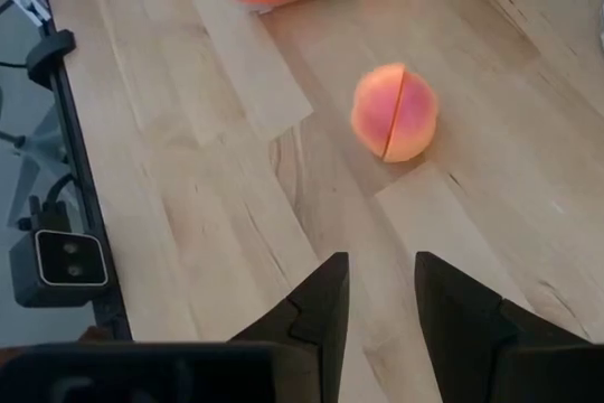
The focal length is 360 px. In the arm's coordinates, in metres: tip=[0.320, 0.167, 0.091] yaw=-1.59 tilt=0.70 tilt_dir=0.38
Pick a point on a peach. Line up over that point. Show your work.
Peach: at (394, 113)
Spot straight below the gripper: (432, 285)
Error right in the image ~ -0.010 m
Error up in the image ~ 0.087 m
Image right, in the arm's axes = (cos(yaw), sin(yaw)) = (cos(-1.59), sin(-1.59)) = (-0.019, -1.000)
Image up, in the arm's axes = (-sin(yaw), cos(yaw)) = (1.000, -0.019)
Move = error right * image right + error up * image up = -0.010 * (-0.019, -1.000) + 0.087 * (1.000, -0.019) = (0.087, 0.008) m
Target = tip + move = (0.320, 0.167) + (0.087, 0.008) = (0.407, 0.175) m
Length of the move = sqrt(0.087**2 + 0.008**2) = 0.087 m
Lined up before the move (within 0.02 m)? 0.087 >= 0.02, so no
